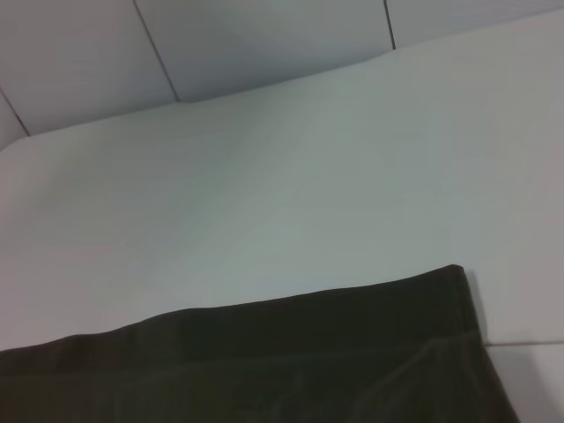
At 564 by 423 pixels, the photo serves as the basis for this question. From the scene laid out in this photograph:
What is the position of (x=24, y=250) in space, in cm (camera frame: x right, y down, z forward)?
(-31.6, 4.5, 64.9)

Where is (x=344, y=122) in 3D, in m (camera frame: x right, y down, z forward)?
(0.071, -0.114, 0.668)

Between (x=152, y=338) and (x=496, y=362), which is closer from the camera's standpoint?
(x=496, y=362)

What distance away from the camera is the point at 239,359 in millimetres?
383

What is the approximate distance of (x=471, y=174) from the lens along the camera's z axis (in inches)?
19.16

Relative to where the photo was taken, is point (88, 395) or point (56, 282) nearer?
point (88, 395)

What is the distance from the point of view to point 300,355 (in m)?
0.368

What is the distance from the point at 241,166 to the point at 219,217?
10.9cm

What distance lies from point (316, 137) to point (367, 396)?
1.273 ft

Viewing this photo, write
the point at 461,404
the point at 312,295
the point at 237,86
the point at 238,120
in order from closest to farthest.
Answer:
the point at 461,404, the point at 312,295, the point at 238,120, the point at 237,86

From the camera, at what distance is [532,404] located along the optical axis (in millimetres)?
289

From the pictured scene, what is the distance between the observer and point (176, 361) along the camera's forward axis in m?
0.401

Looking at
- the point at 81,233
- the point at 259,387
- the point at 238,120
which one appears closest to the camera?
the point at 259,387

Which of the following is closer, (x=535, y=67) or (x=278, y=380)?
(x=278, y=380)

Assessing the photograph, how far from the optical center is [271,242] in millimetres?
494

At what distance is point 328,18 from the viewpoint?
795 millimetres

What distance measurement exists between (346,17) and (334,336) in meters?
0.562

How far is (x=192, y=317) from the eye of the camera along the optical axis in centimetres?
43.9

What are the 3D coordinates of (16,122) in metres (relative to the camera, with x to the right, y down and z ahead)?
(-0.539, -0.180, 1.073)

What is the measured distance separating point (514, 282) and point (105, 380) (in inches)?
12.03

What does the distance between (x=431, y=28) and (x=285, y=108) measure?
24.4 cm

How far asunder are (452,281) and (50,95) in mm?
880

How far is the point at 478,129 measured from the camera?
55.0 centimetres
